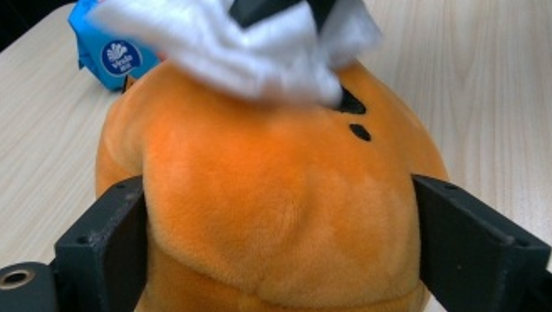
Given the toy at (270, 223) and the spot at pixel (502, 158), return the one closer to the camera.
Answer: toy at (270, 223)
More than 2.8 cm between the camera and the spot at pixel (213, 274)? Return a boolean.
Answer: True
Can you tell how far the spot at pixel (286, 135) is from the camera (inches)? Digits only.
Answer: 2.8
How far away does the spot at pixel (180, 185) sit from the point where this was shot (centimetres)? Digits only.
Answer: 6.8
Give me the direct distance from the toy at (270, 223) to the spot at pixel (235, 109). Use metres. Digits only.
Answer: 0.024
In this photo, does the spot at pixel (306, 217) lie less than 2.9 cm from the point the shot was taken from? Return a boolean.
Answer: False
